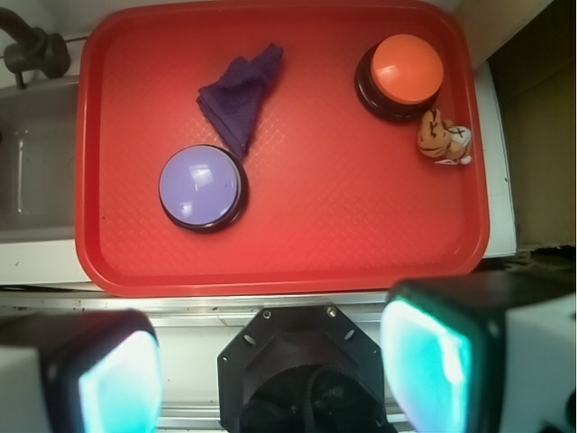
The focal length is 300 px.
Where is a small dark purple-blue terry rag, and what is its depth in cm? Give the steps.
Position in the image: (239, 95)
Opposite edges: (211, 84), (261, 104)
Apparent span = sqrt((261 - 211)^2 + (104 - 84)^2) = 54 px
Physical span: about 5.3 cm
Distance from the camera = focal length * physical span / apparent span = 300 * 5.3 / 54 = 29.4 cm
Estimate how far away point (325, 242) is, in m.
0.294
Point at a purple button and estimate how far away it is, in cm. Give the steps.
Position in the image: (200, 187)
Opposite edges: (185, 148), (218, 227)
Apparent span = sqrt((218 - 185)^2 + (227 - 148)^2) = 86 px
Physical span: about 7.8 cm
Distance from the camera = focal length * physical span / apparent span = 300 * 7.8 / 86 = 27.2 cm
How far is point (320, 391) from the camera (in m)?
0.188
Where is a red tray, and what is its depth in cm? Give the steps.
Position in the image: (361, 234)
Opposite edges: (77, 151), (481, 140)
Apparent span = sqrt((481 - 77)^2 + (151 - 140)^2) = 404 px
Physical span: about 40.7 cm
Distance from the camera = focal length * physical span / apparent span = 300 * 40.7 / 404 = 30.2 cm
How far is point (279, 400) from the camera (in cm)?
18.9
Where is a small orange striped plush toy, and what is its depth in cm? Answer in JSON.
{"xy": [442, 137], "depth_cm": 27.0}
